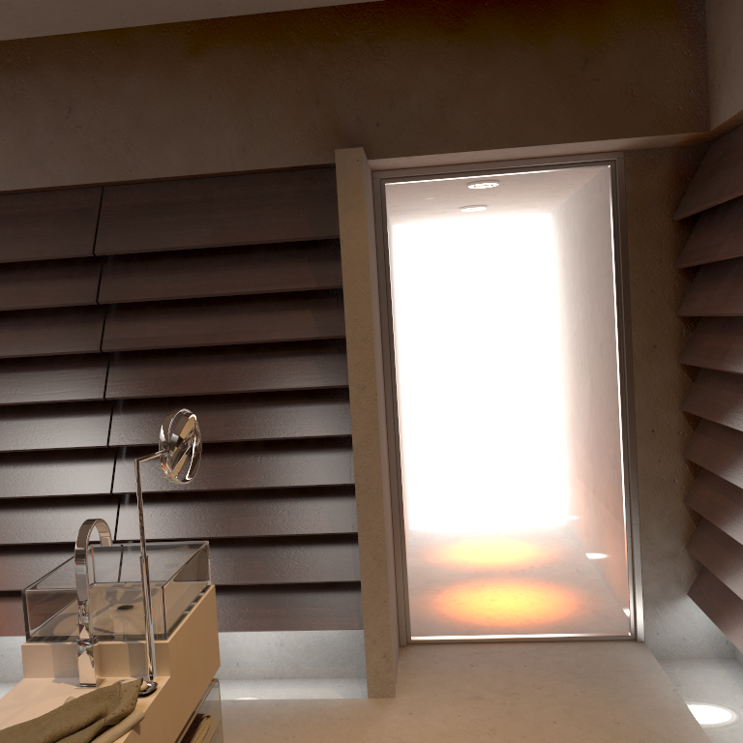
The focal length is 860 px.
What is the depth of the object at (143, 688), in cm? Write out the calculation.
Edge pixels: (117, 680), (155, 690)
Actual size ~ 8.5 cm
Size in pixels = sqrt((155 - 117)**2 + (690 - 680)**2) = 39 px
Distance from the camera = focal length * actual size / size in pixels = 860 * 8.5 / 39 = 187.4 cm
